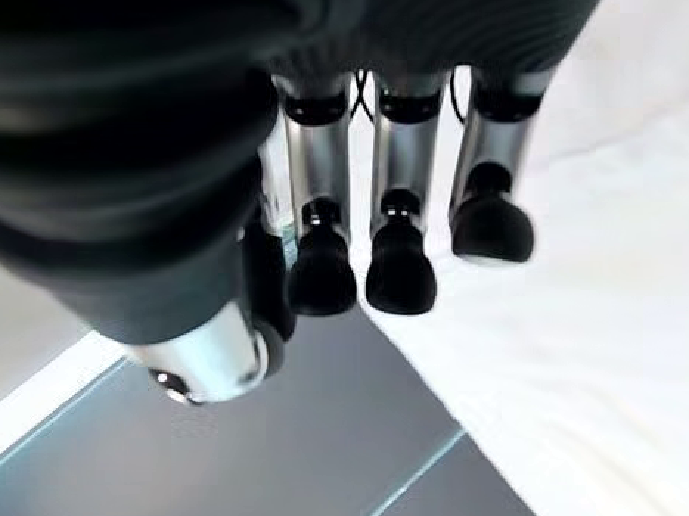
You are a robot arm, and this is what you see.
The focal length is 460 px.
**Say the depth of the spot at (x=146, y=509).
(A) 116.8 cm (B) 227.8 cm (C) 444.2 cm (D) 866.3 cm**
(A)

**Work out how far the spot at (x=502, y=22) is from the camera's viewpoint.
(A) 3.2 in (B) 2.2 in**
(A)

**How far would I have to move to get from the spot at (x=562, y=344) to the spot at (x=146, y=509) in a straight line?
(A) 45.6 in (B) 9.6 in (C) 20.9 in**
(A)

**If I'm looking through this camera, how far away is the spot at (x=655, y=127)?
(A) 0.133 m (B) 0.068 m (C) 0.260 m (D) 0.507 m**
(C)

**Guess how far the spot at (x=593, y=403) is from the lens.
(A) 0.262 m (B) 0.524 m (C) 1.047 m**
(B)

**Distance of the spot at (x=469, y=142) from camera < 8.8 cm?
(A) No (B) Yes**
(A)

